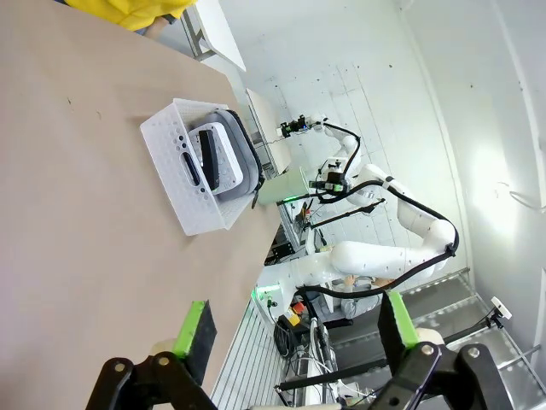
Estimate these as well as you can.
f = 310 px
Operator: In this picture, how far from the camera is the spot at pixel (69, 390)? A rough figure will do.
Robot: It's about 191 millimetres away.
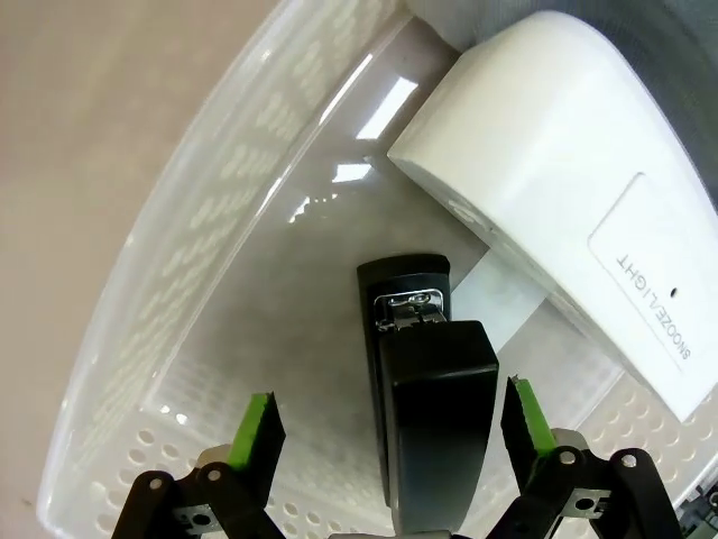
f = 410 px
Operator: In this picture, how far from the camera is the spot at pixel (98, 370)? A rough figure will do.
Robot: It's about 77 millimetres away.
